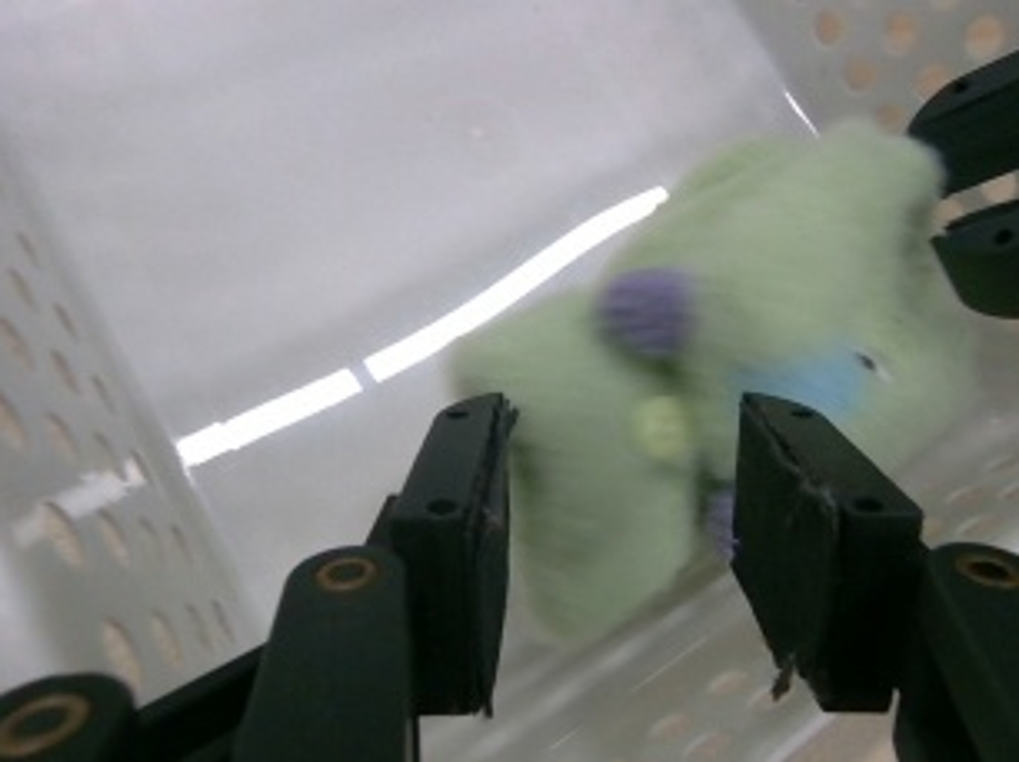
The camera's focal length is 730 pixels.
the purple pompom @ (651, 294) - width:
0.015 metres
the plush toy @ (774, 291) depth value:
0.128 metres
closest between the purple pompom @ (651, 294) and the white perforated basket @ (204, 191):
the purple pompom
